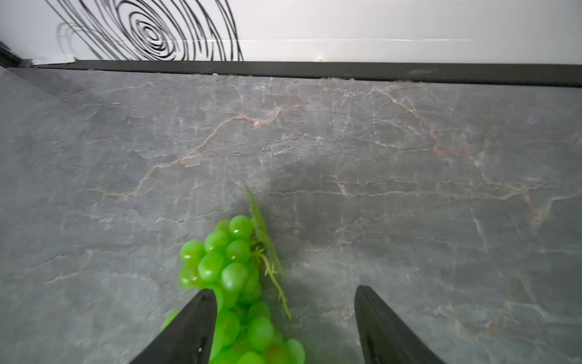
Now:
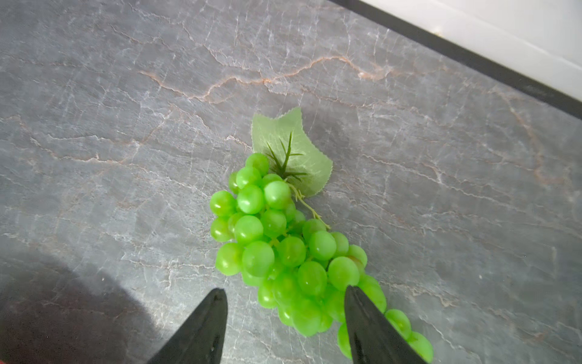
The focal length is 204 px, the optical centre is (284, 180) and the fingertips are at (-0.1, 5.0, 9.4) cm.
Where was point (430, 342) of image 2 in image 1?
out of view
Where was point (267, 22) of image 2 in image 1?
[177, 112]
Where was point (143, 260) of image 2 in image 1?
[100, 360]
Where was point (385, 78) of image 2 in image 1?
[276, 118]
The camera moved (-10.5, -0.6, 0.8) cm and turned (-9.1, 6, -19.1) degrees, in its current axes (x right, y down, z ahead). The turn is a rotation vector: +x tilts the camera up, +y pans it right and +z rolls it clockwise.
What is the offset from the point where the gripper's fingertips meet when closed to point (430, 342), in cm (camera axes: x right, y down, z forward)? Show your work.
Same point in image 1: out of view, so can't triangulate
Depth by eye ≈ 15.6 cm
Right of the camera ≈ 11.2 cm
Down from the camera ≈ 11.6 cm
Offset = (right, down, depth) - fingertips = (11.2, 11.6, 15.6) - (-0.1, 5.0, 9.4) = (11.3, 6.6, 6.2) cm
Would the fingertips close on that exact spot? no
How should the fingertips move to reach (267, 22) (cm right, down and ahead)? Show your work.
Same point in image 1: (177, 112)
Lens distortion: small
Without the rotation = (177, 112) rotated by (9.1, -6, 19.1) degrees = (177, 28)
Parallax in x = 177 - 267 = -90 px
Pixels from centre = 177 - 284 = -107 px
Depth = (focal length × move right - pixels from centre × move ahead) / parallax = (204 × (-10.5) - (-107) × 0.8) / (-90) = (-2142 - (-85.6)) / (-90) = -2056.4 / (-90) = 22.8 cm
Right of the camera ≈ -1.9 cm
Down from the camera ≈ -16.6 cm
Offset = (right, down, depth) - fingertips = (-1.9, -16.6, 22.8) - (-0.1, 5.0, 9.4) = (-1.8, -21.6, 13.4) cm
Would the fingertips close on that exact spot? no
